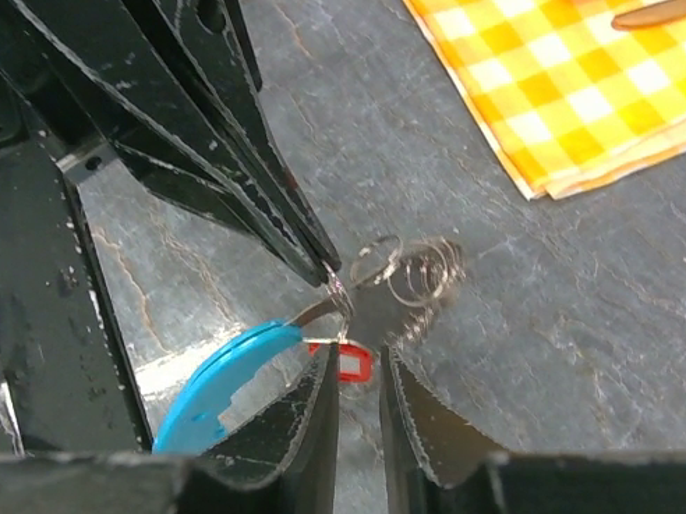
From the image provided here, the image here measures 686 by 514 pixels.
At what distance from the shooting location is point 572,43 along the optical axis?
0.397m

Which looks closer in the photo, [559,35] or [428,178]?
[428,178]

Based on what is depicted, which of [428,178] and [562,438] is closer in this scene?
[562,438]

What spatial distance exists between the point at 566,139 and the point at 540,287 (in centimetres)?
10.7

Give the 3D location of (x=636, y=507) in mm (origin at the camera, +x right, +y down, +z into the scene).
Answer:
(17, 15, 30)

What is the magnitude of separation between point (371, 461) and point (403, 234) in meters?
0.141

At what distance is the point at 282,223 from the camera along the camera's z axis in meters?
0.162

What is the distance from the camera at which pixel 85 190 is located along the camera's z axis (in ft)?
1.210

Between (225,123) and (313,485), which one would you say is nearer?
(313,485)

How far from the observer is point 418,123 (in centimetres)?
38.1

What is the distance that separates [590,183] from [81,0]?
1.042 ft

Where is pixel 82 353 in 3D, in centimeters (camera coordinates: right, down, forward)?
(-15.5, 5.8, 32.9)

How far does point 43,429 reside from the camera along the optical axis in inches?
12.28

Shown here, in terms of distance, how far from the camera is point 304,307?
337 mm

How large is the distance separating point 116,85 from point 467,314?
0.807ft

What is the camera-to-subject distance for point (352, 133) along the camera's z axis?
38.0 cm

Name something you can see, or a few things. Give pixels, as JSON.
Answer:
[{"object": "red tag", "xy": [354, 362]}]

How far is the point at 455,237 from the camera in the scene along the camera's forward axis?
0.350 meters
